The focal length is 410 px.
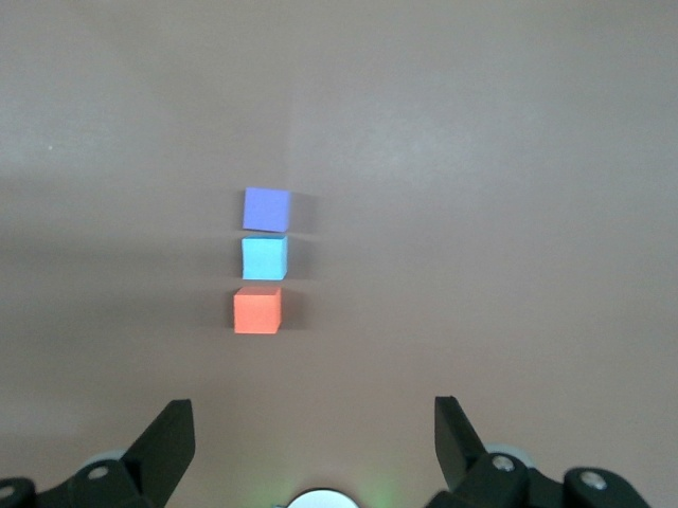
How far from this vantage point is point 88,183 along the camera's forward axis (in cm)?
64.8

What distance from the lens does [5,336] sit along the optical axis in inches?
27.13

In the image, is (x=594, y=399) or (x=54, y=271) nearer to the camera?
(x=54, y=271)

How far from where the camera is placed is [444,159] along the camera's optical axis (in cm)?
65.0

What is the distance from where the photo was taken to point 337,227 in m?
0.67

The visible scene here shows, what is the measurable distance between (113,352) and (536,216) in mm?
747

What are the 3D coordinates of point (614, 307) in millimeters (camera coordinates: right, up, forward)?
(468, -89, 696)

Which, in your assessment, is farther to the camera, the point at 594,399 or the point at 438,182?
the point at 594,399

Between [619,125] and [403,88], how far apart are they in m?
0.35

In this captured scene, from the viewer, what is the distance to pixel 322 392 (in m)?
0.72

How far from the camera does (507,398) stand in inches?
28.42

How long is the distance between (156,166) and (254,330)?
302 millimetres

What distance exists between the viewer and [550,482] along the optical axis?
10.5 cm

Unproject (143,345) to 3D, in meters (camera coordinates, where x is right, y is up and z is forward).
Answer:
(-0.339, -0.154, 0.696)

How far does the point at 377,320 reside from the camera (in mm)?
695

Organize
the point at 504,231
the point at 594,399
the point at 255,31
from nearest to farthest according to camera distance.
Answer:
the point at 255,31 < the point at 504,231 < the point at 594,399

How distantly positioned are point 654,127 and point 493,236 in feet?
0.99

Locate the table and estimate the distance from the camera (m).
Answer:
(315,418), 0.724 m
